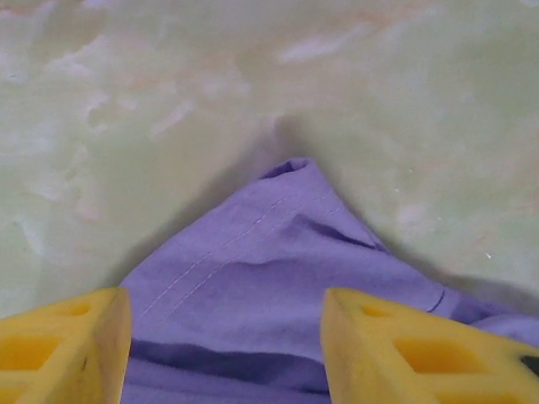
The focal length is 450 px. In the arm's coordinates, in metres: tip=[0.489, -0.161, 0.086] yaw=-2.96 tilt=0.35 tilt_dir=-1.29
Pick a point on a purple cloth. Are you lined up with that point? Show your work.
Purple cloth: pixel (226, 298)
Going straight down, the gripper lands at: (232, 196)
Offset right in the picture ≈ -0.002 m
Offset up in the picture ≈ -0.040 m
Picture right, in the arm's axes = (cos(yaw), sin(yaw)) = (cos(-2.96), sin(-2.96)) = (-0.984, -0.181)
Picture up, in the arm's axes = (-sin(yaw), cos(yaw)) = (0.181, -0.984)
Move = offset right * picture right + offset up * picture up = -0.002 * (-0.984, -0.181) + (-0.040) * (0.181, -0.984) = (-0.005, 0.040) m
New position = tip + move = (0.489, -0.161) + (-0.005, 0.040) = (0.484, -0.121) m
Distance to move = sqrt((-0.005)^2 + 0.040^2) = 0.040 m
Lined up (within 0.02 m)? 0.040 >= 0.02, so no
